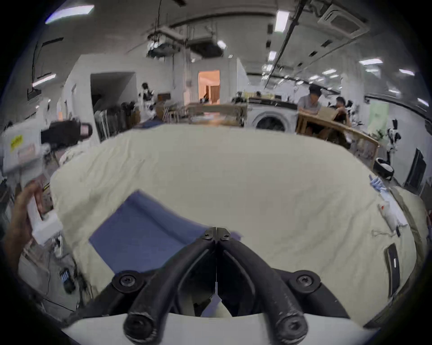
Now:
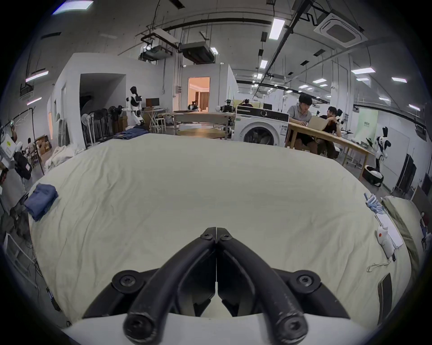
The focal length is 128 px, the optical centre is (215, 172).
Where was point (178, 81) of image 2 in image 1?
[188, 76]
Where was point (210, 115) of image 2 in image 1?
[222, 107]
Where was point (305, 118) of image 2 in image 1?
[316, 109]
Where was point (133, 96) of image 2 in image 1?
[145, 91]
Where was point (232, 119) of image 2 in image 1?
[244, 110]
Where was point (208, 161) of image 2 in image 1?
[225, 142]
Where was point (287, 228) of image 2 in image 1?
[293, 188]
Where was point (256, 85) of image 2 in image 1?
[266, 77]
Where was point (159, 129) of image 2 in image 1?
[172, 122]
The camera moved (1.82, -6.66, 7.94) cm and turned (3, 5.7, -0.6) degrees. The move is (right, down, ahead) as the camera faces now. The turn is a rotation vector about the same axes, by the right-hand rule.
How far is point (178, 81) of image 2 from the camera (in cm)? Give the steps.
In image 1: (188, 76)
Lens distortion: too large to triangulate
Depth ≈ 500.5 cm
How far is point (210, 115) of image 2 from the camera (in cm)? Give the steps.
In image 1: (222, 107)
Lens distortion: too large to triangulate
Depth ≈ 142.5 cm
